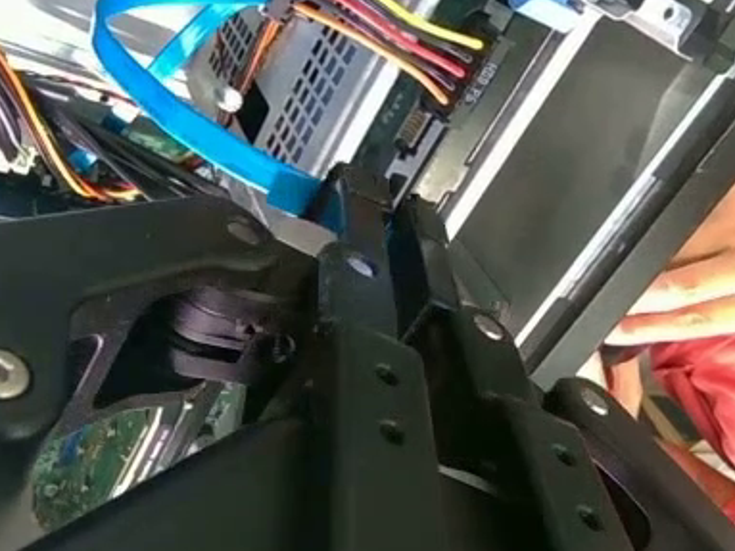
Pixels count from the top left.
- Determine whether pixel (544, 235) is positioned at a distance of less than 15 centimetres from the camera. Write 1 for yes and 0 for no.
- 0
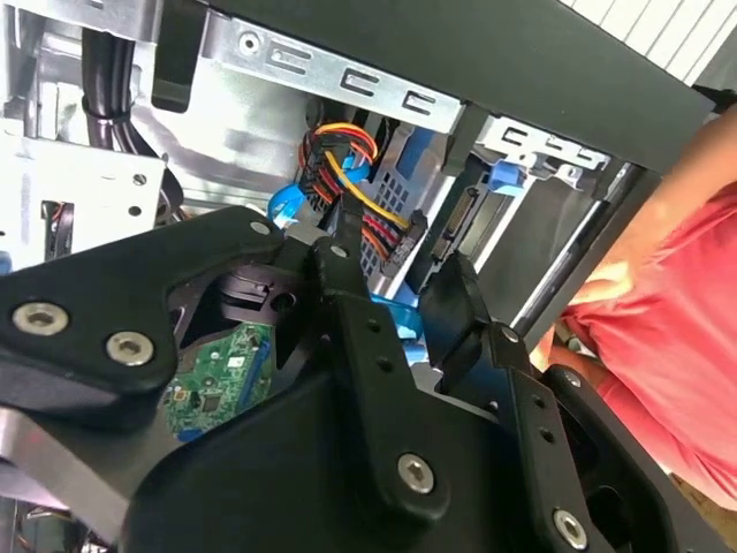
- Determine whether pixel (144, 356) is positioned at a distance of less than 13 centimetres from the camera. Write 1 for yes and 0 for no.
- 1
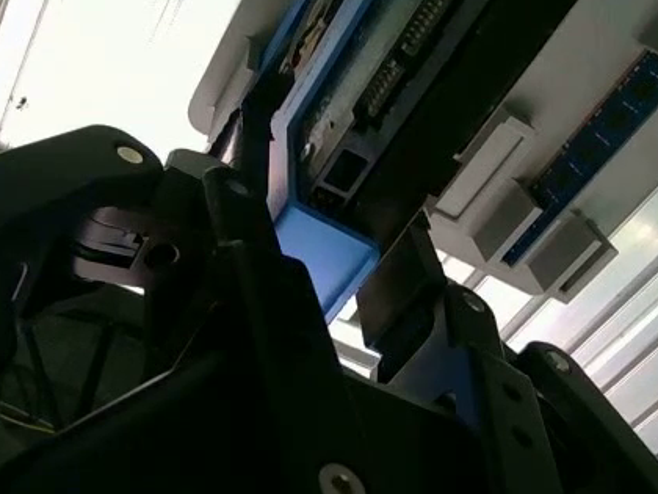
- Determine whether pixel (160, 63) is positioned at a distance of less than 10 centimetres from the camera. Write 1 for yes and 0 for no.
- 0
